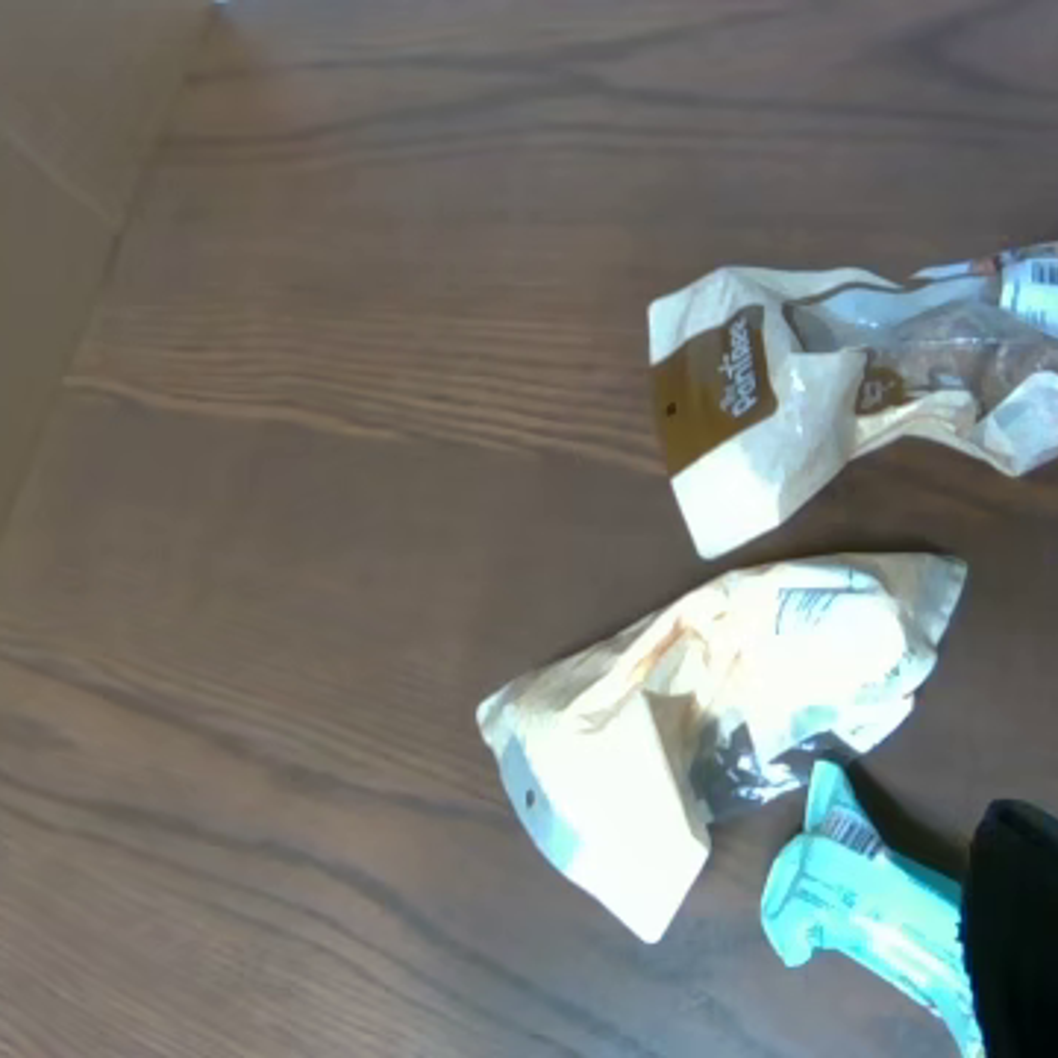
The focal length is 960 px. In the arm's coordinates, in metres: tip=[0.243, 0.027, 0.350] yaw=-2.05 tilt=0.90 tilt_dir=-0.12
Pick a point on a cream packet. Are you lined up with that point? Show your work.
Cream packet: at (1009, 354)
Where the gripper would land if lowered vertically: (730, 893)
Error right in the picture ≈ 0.134 m
Error up in the picture ≈ 0.202 m
Picture right, in the arm's axes = (cos(yaw), sin(yaw)) = (cos(-2.05), sin(-2.05)) = (-0.461, -0.887)
Picture up, in the arm's axes = (-sin(yaw), cos(yaw)) = (0.887, -0.461)
Move = error right × picture right + error up × picture up = 0.134 × (-0.461, -0.887) + 0.202 × (0.887, -0.461) = (0.117, -0.212) m
Goal = tip + move = (0.243, 0.027) + (0.117, -0.212) = (0.360, -0.185) m
Length of the move = √(0.117² + (-0.212)²) = 0.242 m
Lined up (within 0.02 m)? 0.242 ≥ 0.02, so no
